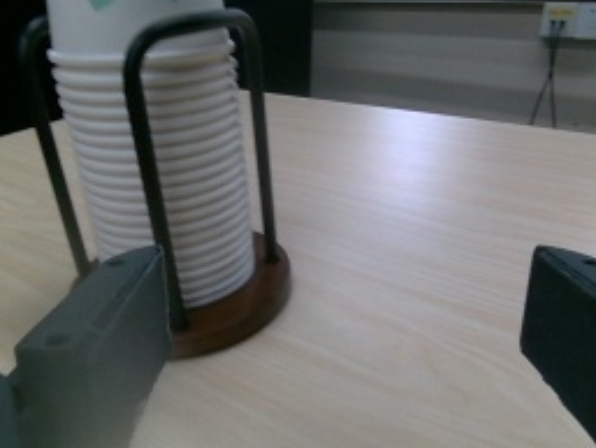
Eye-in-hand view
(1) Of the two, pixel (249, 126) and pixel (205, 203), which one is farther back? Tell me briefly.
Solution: Pixel (249, 126), by depth.
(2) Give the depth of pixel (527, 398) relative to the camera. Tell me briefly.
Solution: Its depth is about 7.2 inches.
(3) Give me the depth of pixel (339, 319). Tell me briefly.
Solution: Approximately 9.0 inches.
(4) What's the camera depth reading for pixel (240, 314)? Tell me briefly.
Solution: Estimated at 8.5 inches.
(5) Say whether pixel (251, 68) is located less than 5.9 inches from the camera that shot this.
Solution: nope
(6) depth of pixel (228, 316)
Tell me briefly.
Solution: It's about 8.5 inches away.
